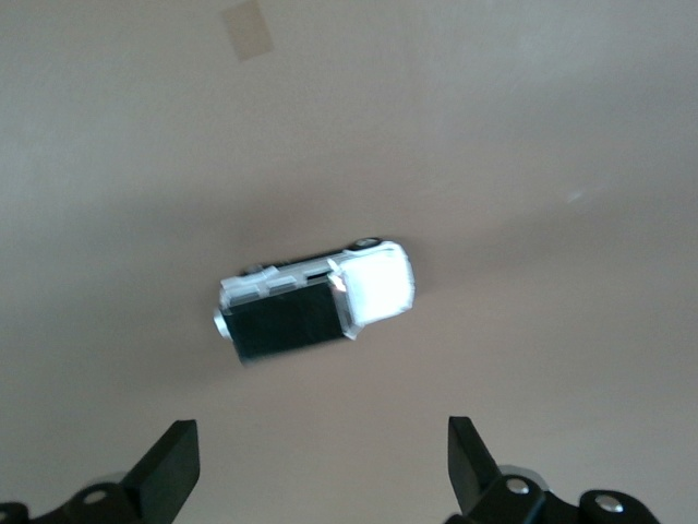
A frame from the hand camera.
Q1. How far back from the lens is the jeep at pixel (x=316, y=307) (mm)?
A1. 264 mm

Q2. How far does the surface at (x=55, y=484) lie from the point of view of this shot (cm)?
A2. 35.0 cm

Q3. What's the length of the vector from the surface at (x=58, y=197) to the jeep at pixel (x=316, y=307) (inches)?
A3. 7.3 in

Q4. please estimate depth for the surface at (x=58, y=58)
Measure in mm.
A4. 249 mm

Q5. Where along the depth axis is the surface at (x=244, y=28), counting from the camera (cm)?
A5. 25.1 cm

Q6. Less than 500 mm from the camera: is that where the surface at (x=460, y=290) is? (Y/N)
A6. Y

